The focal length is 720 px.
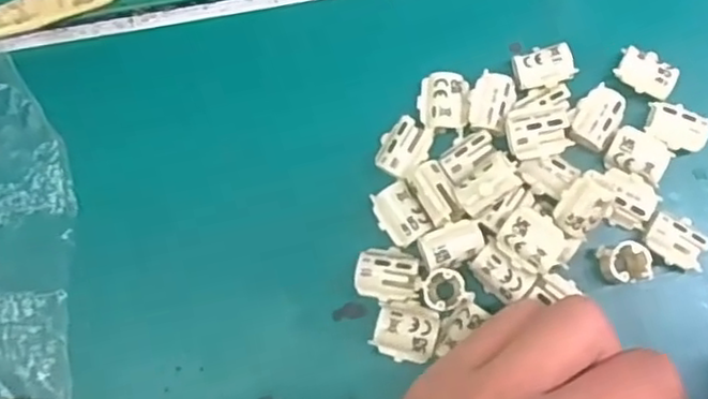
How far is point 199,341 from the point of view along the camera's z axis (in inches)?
10.93

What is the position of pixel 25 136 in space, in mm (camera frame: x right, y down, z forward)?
(-116, -25, 286)

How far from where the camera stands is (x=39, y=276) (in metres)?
0.274

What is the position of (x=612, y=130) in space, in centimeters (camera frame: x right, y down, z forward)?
(9.7, -2.6, 25.7)

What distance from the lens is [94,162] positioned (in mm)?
282

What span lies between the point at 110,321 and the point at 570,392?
160mm

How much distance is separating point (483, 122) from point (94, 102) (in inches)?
5.66

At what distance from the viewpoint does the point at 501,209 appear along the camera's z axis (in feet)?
0.841

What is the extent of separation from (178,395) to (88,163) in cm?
8.9

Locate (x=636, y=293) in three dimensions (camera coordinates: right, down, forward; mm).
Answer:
(104, 34, 256)

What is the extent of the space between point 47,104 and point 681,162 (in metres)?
0.237

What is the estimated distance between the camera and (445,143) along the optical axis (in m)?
0.270

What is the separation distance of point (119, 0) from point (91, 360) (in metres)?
0.135

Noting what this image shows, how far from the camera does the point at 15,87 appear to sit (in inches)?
11.05

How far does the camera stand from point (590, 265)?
0.257 metres

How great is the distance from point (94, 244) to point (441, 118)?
5.14 inches

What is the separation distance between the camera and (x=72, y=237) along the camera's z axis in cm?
27.9

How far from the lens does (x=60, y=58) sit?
282 mm
